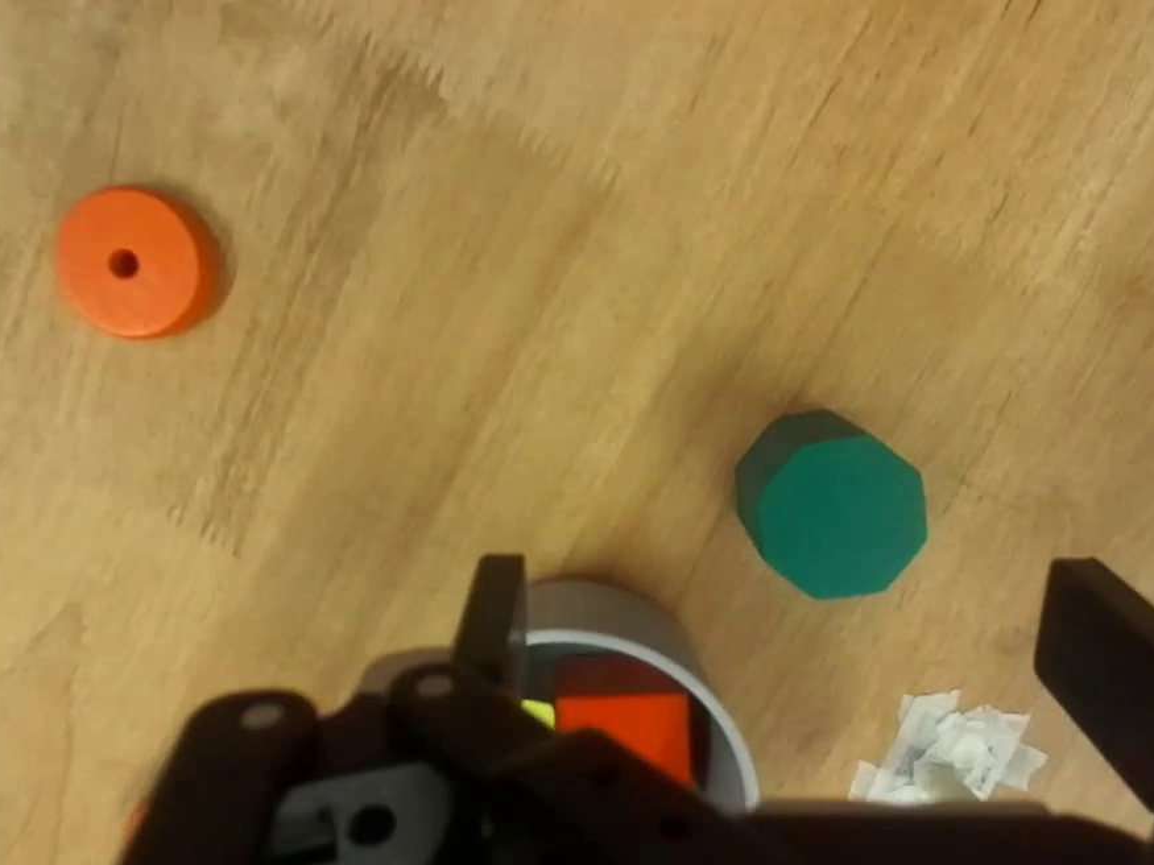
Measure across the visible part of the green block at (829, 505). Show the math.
Physical size ~ 3.7 cm
Opposite edges: (776, 573), (880, 441)
Size in pixels = sqrt((880 - 776)**2 + (573 - 441)**2) = 168 px
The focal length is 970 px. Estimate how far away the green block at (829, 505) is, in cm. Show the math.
Depth = focal length * physical size / size in pixels = 970 * 3.7 / 168 = 21.4 cm
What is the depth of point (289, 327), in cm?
24.7
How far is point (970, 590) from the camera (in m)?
0.258
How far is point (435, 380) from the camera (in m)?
0.250
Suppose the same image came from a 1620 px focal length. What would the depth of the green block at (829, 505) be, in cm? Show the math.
Depth = focal length * physical size / size in pixels = 1620 * 3.7 / 168 = 35.7 cm
